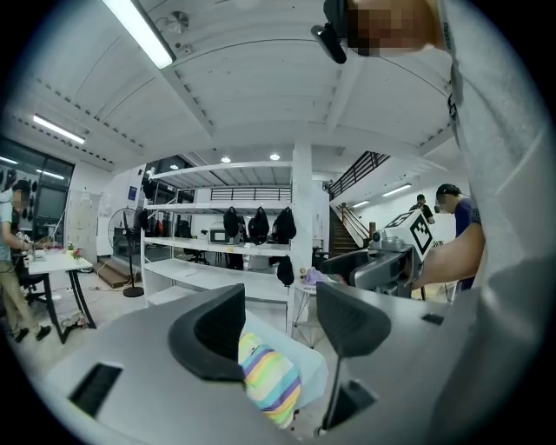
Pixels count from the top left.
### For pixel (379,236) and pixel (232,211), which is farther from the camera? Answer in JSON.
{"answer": "pixel (232,211)"}

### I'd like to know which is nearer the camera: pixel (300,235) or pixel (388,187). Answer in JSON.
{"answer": "pixel (300,235)"}

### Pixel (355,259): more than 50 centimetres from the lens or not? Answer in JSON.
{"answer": false}

